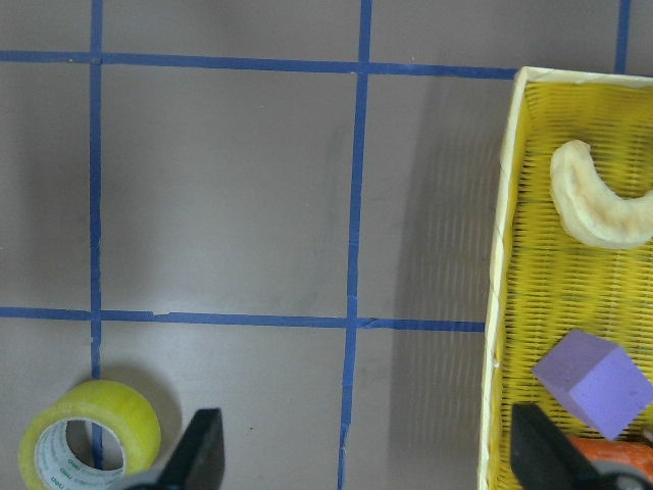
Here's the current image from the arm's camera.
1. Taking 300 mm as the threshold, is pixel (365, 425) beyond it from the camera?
Yep.
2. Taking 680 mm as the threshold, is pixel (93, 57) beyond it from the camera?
Nope.
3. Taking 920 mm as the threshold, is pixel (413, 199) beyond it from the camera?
Nope.
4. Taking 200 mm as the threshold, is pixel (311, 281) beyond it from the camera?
Yep.
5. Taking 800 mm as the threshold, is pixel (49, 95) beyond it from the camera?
Nope.
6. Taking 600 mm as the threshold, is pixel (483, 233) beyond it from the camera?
Nope.
